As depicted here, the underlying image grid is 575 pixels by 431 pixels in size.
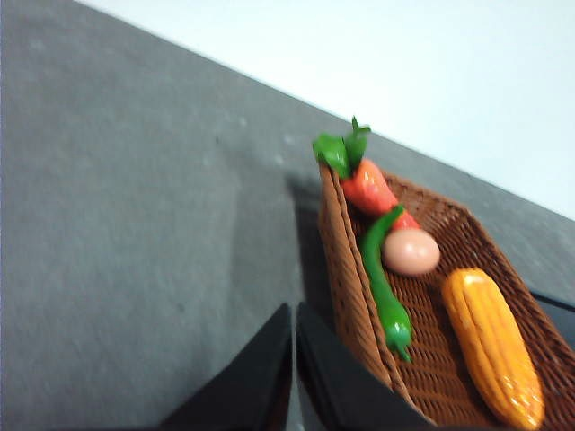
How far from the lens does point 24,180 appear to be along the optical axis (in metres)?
0.283

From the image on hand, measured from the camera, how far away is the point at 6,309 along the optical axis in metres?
0.210

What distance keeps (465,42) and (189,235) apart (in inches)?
24.32

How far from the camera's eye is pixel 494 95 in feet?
2.489

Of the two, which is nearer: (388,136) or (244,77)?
(244,77)

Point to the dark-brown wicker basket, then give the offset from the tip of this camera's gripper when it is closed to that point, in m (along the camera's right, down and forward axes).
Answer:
(431, 377), offset (0.099, 0.088, 0.175)

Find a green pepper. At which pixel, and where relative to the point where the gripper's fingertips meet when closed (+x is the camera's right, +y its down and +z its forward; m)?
[384, 287], offset (0.066, 0.023, 0.176)

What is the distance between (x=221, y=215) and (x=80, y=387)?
0.598ft

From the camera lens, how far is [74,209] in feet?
0.929

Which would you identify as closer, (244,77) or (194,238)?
(194,238)

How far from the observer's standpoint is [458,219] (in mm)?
454

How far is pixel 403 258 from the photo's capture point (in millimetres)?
363

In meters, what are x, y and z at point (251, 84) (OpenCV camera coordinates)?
(-0.070, -0.214, 0.666)

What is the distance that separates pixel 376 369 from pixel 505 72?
709 millimetres

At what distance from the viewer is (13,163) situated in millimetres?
290

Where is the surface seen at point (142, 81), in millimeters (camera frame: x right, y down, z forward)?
(-181, -161, 490)

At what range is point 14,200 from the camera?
266mm

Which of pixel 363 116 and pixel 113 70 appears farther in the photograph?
pixel 363 116

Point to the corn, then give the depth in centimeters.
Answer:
(495, 346), 29.6 centimeters

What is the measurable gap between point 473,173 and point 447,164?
0.065 m
